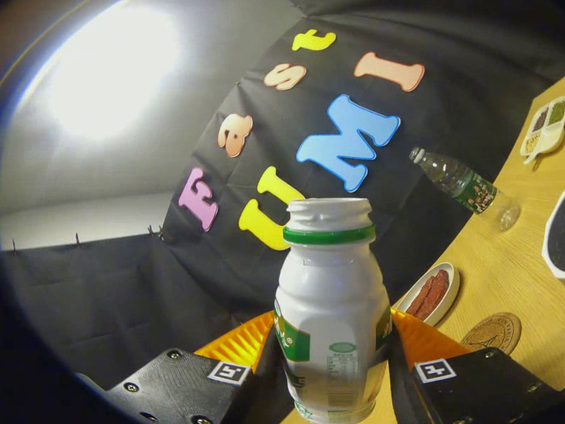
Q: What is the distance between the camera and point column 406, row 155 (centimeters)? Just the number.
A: 63.0
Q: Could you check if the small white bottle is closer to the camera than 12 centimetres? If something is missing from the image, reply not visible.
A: yes
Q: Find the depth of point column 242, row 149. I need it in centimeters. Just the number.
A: 102.6
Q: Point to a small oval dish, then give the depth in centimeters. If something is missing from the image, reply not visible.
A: column 432, row 293, 31.3 centimetres
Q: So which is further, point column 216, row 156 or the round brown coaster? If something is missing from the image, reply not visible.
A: point column 216, row 156
